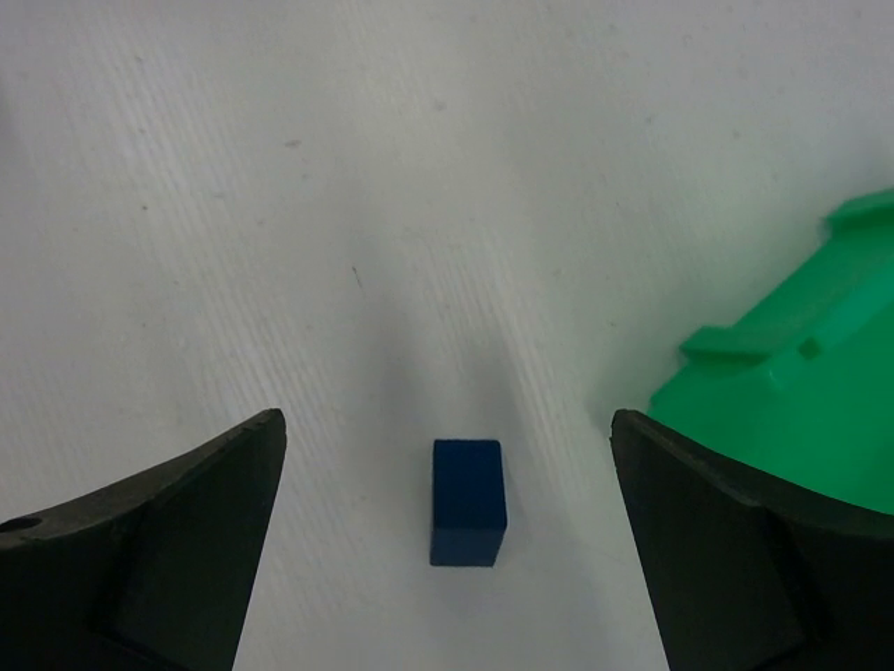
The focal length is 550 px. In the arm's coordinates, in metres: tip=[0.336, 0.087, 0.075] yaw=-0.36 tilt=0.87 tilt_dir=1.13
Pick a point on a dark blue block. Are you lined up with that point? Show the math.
Dark blue block: pixel (467, 467)
Going straight down, the gripper lands at: (438, 383)
Gap right in the picture ≈ 0.011 m
Gap up in the picture ≈ -0.033 m
Picture right, in the arm's axes = (cos(yaw), sin(yaw)) = (cos(-0.36), sin(-0.36)) = (0.936, -0.352)
Picture up, in the arm's axes = (-sin(yaw), cos(yaw)) = (0.352, 0.936)
Move = gap right × picture right + gap up × picture up = 0.011 × (0.936, -0.352) + (-0.033) × (0.352, 0.936) = (-0.001, -0.035) m
Goal = tip + move = (0.336, 0.087) + (-0.001, -0.035) = (0.335, 0.052) m
Distance to move = √((-0.001)² + (-0.035)²) = 0.035 m
Lined up (within 0.02 m)? 0.035 ≥ 0.02, so no
